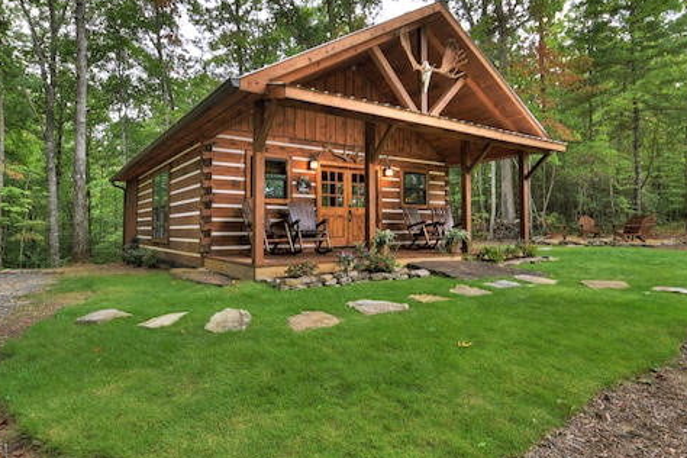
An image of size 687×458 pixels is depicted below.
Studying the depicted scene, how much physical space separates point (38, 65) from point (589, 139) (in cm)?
2278

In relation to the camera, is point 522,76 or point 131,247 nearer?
point 131,247

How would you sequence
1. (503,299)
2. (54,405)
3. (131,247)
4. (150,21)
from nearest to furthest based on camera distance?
(54,405)
(503,299)
(131,247)
(150,21)

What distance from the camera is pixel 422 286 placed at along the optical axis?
18.2 ft

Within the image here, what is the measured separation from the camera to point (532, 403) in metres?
2.38

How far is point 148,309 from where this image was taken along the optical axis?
13.4 feet

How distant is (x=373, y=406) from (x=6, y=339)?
344 centimetres

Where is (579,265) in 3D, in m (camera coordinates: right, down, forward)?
(4.55, 0.69, 7.81)

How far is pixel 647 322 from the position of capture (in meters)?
3.94

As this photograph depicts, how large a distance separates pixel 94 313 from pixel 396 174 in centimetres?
771

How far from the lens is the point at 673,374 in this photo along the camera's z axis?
2.92 meters

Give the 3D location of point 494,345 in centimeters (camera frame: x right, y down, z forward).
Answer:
(120, 93, 321)

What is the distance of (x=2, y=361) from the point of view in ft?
9.02

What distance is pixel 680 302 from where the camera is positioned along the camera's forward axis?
4.65 meters

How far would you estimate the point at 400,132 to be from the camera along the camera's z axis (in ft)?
32.5

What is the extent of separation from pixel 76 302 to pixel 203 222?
2.70 metres

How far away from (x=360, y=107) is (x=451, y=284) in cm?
303

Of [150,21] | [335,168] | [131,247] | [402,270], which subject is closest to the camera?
[402,270]

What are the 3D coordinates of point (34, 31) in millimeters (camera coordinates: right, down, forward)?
(-10295, -6573, 10963)

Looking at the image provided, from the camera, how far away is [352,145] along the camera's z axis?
903 centimetres

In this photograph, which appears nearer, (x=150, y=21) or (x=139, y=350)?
(x=139, y=350)

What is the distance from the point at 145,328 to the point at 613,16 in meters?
18.3

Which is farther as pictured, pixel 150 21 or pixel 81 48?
pixel 150 21
